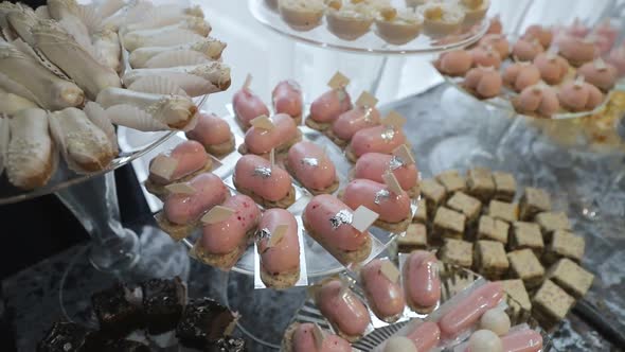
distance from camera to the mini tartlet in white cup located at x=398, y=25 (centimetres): 72.0
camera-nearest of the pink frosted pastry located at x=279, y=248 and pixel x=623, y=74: pink frosted pastry located at x=279, y=248
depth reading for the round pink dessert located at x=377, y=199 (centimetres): 56.8
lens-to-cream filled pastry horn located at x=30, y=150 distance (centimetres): 46.2
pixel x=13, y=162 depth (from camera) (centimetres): 45.8
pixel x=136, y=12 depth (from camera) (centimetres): 59.8
